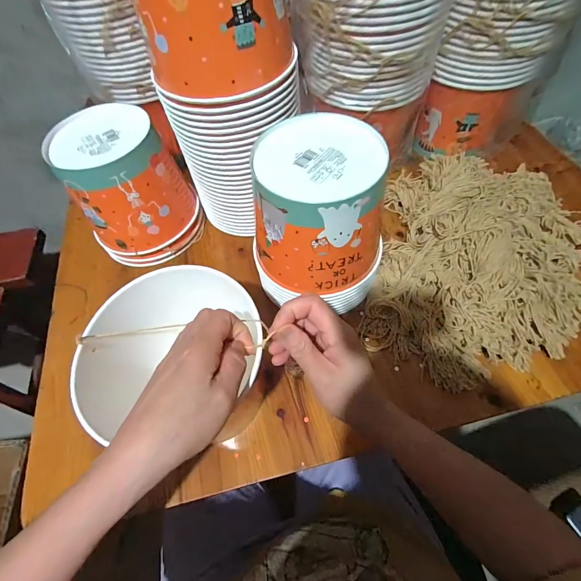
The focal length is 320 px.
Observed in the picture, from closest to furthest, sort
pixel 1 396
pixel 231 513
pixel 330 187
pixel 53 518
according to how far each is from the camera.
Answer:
pixel 53 518, pixel 330 187, pixel 231 513, pixel 1 396

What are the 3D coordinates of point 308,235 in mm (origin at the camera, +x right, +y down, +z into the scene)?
(17, -52, 308)

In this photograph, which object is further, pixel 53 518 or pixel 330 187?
pixel 330 187

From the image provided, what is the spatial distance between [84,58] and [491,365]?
2.113 feet

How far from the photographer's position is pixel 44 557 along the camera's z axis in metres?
0.184

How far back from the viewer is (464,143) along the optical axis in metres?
0.518

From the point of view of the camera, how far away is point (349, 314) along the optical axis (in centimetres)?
43.8

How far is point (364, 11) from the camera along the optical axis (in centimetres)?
34.5

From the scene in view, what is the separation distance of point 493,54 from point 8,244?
3.437 feet

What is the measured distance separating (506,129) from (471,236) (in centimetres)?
25.1

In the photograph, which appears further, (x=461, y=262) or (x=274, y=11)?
(x=461, y=262)

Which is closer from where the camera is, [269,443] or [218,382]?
[218,382]

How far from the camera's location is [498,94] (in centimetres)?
45.6

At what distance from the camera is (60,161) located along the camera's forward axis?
0.383 meters

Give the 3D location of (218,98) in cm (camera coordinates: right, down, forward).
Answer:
(-7.3, -19.5, 33.1)

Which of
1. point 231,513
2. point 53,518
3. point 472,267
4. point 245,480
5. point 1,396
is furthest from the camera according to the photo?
point 1,396

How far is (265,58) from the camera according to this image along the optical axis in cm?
31.9

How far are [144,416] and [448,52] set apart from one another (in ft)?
1.783

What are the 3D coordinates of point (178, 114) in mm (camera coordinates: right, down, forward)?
(-125, -197, 363)

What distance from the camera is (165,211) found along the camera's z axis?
44.0 centimetres

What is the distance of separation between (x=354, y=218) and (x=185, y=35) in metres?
0.220

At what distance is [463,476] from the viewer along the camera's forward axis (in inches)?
11.42

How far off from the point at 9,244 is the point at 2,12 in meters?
0.481
